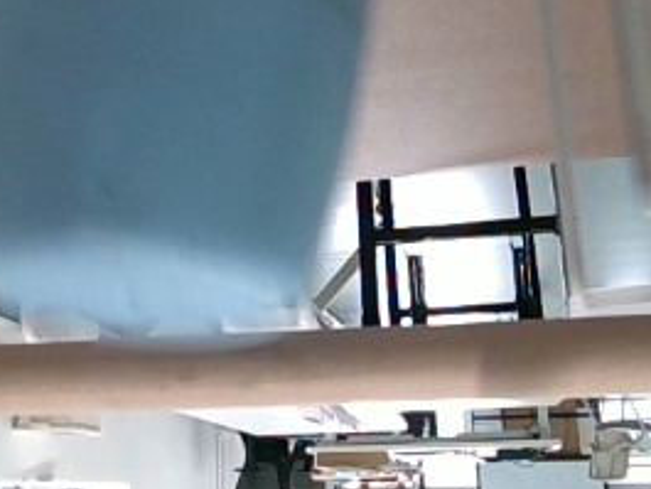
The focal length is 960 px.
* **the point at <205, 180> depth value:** 5.1 inches
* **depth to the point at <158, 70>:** 5.0 inches
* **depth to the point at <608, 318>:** 6.6 inches
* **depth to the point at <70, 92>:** 4.9 inches
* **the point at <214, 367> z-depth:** 6.7 inches
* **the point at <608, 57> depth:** 17.1 inches
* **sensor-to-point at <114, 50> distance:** 5.0 inches
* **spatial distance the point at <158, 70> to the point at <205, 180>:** 0.6 inches
